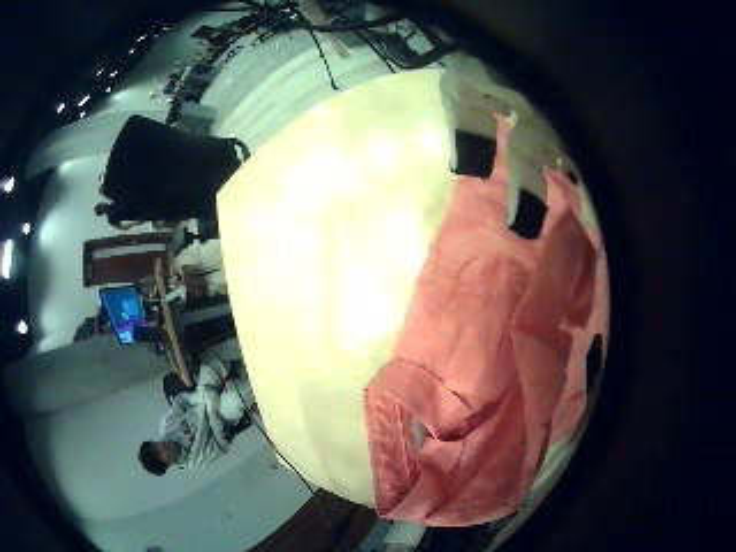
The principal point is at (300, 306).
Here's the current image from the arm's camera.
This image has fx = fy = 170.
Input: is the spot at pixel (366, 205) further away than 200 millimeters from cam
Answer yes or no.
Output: no
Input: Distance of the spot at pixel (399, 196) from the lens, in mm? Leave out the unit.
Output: 130
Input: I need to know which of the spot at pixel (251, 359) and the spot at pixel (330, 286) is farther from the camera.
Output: spot at pixel (251, 359)
